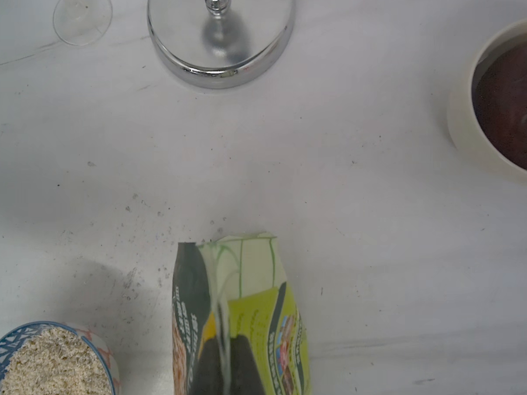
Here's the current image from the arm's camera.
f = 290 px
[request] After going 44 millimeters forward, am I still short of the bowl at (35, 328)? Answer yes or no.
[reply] yes
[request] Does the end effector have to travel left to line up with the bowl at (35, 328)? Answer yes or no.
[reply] yes
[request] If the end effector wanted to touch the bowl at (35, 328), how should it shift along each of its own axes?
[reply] 151 millimeters left, 108 millimeters down, 96 millimeters forward
